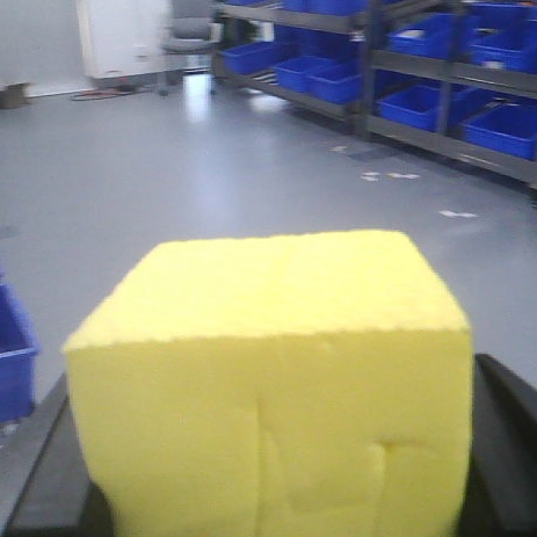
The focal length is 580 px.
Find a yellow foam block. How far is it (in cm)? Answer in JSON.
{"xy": [270, 376], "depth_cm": 7.4}
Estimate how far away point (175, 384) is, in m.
0.075
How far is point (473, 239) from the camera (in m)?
2.260
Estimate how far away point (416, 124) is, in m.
3.153
